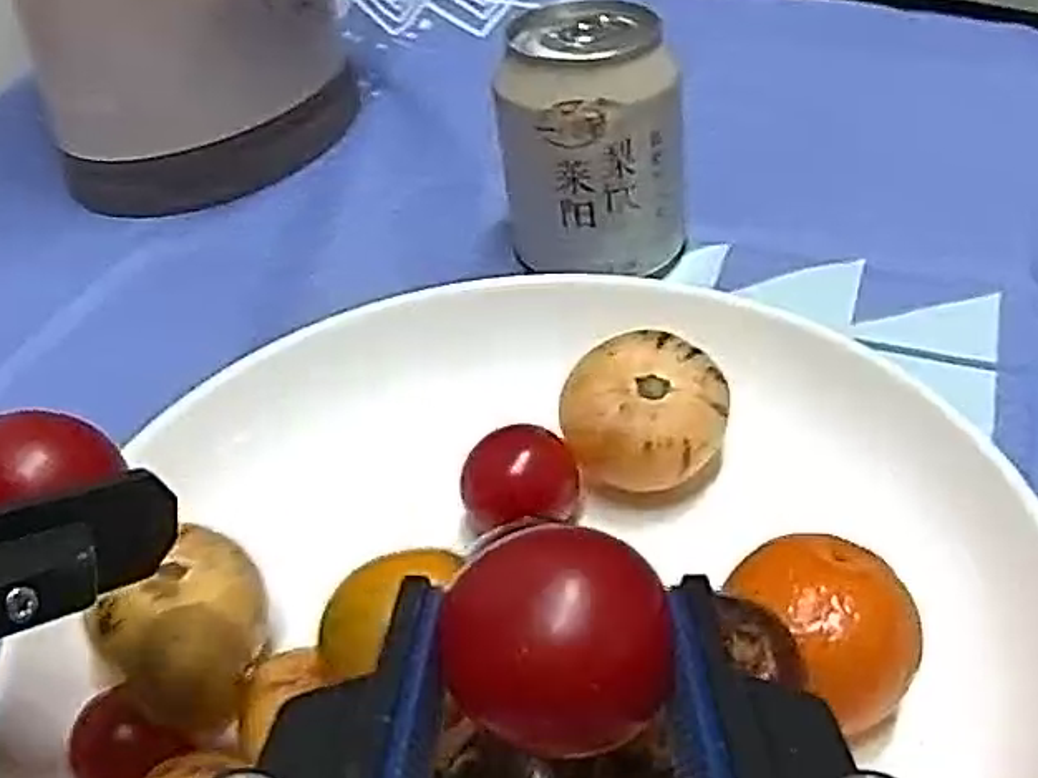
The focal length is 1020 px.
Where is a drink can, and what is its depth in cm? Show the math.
Pixel: (586, 92)
Opposite edges: (500, 141), (681, 132)
Size in the image = √((681 - 500)² + (141 - 132)²) = 181 px
Actual size ≈ 6.1 cm
Depth = focal length · actual size / size in the image = 1020 · 6.1 / 181 = 34.4 cm
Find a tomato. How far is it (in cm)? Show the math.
Pixel: (559, 624)
Opposite edges: (440, 641), (672, 641)
Size in the image = 672 - 440 = 232 px
Actual size ≈ 2.5 cm
Depth = focal length · actual size / size in the image = 1020 · 2.5 / 232 = 11.0 cm
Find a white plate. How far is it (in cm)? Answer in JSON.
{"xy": [329, 443], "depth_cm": 29.4}
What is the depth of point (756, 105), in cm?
45.3
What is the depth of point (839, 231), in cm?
37.6
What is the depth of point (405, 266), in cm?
38.6
